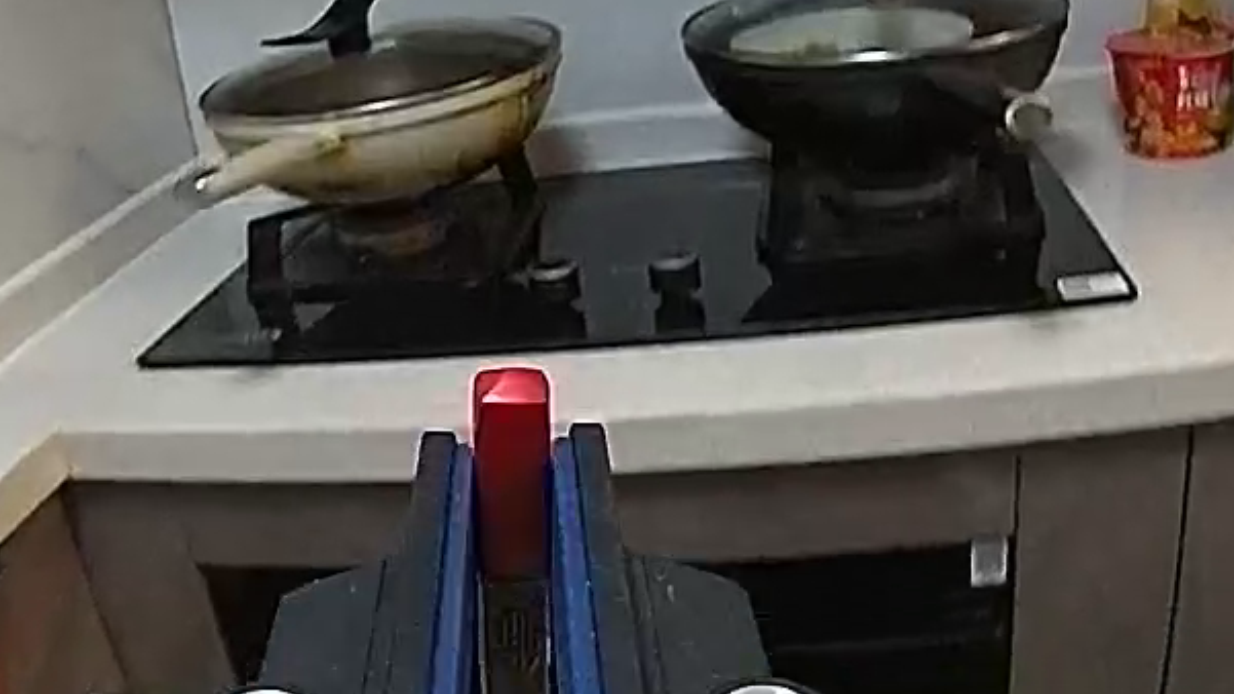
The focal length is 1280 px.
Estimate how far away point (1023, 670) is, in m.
0.799
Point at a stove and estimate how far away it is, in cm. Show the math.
Position in the image: (742, 257)
Opposite edges: (235, 272), (1086, 219)
Span in pixels = √((1086 - 235)² + (272 - 219)²) = 853 px
True span ≈ 70.8 cm
Depth = focal length · true span / span in pixels = 1280 · 70.8 / 853 = 106.2 cm
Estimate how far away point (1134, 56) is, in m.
1.072
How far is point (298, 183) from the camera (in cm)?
103.3
